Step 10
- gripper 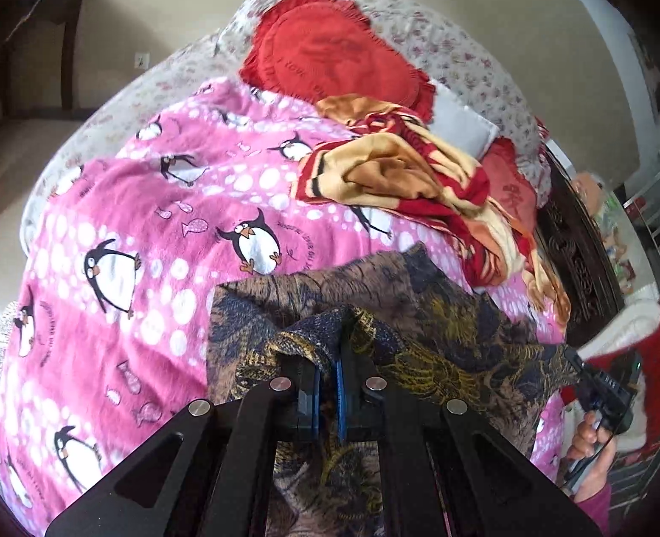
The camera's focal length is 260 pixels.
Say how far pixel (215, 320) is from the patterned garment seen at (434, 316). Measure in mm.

174 millimeters

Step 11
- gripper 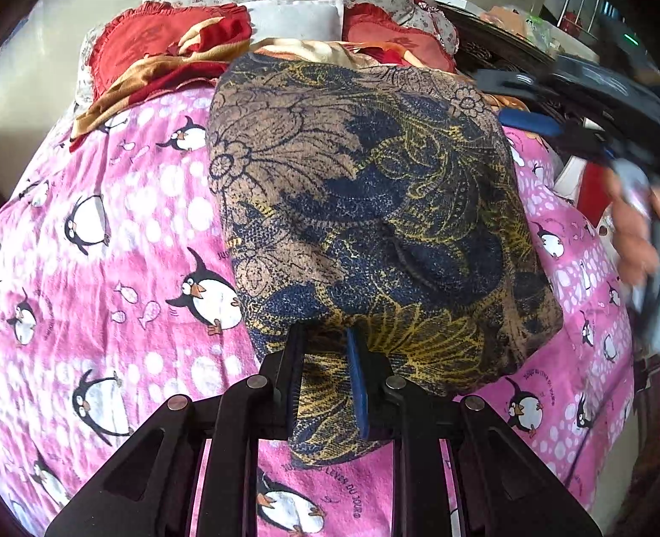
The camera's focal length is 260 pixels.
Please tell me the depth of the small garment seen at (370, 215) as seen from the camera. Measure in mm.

121 millimeters

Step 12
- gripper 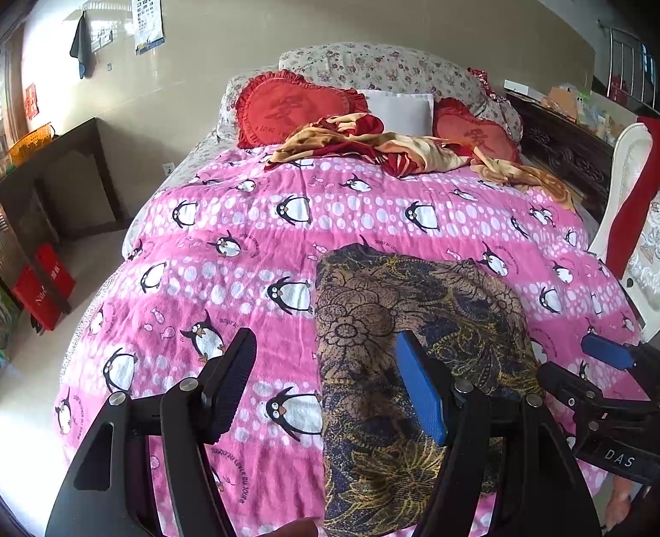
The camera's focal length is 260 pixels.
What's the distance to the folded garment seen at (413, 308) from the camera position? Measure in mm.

231 millimeters

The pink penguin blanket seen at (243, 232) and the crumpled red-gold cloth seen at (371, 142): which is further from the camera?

The crumpled red-gold cloth

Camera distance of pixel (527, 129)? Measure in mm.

908 millimeters

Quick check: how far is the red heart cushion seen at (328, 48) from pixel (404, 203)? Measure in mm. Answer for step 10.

423 millimeters

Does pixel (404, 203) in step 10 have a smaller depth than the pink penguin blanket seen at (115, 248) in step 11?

No

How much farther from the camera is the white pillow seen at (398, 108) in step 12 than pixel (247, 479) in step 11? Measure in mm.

706 millimeters

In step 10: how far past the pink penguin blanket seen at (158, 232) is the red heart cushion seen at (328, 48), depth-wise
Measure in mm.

247 millimeters

